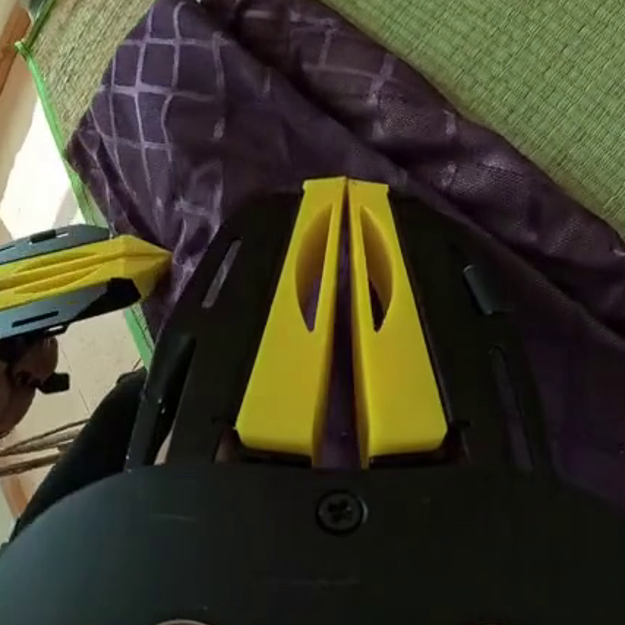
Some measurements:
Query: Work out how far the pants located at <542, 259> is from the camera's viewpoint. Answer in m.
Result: 0.126 m.
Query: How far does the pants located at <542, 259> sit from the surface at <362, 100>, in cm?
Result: approx 9.1 cm
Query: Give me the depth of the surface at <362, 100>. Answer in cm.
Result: It's about 14.4 cm away.
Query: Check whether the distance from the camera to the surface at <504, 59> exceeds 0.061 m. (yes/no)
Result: Yes.
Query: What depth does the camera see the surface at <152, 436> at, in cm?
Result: It's 7.0 cm away.
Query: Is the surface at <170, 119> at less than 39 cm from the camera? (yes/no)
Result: Yes.
